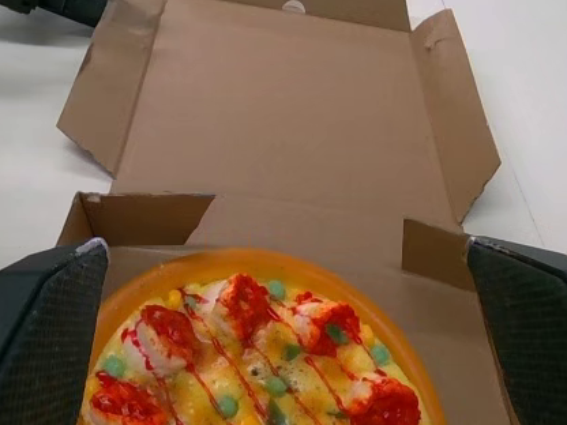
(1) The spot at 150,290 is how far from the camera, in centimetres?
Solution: 25.0 cm or so.
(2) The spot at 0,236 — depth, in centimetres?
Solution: It's roughly 27.5 cm from the lens.
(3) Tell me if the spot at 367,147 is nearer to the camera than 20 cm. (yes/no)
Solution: No
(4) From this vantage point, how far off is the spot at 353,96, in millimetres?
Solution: The depth is 399 mm.
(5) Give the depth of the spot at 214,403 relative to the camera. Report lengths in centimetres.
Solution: 22.1 cm from the camera.
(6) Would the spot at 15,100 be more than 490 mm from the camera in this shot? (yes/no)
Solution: No
